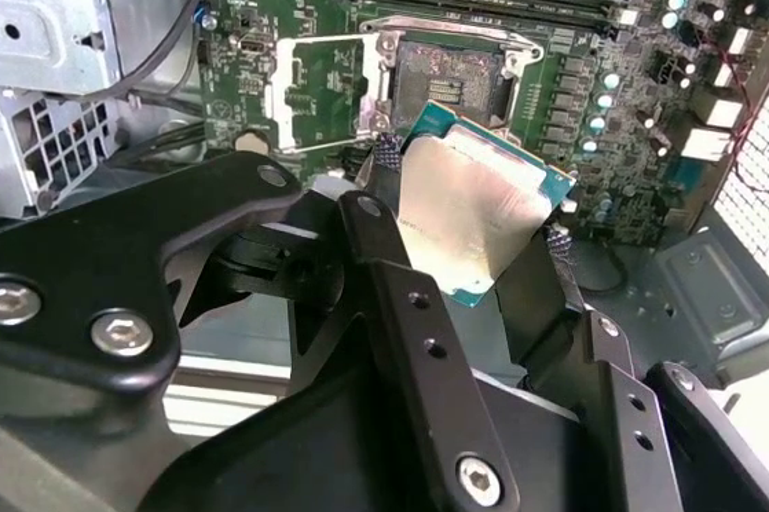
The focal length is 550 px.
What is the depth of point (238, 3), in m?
0.294
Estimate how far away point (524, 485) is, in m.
0.073
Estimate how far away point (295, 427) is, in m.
0.065
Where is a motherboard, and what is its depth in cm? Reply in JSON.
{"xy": [567, 36], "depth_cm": 29.9}
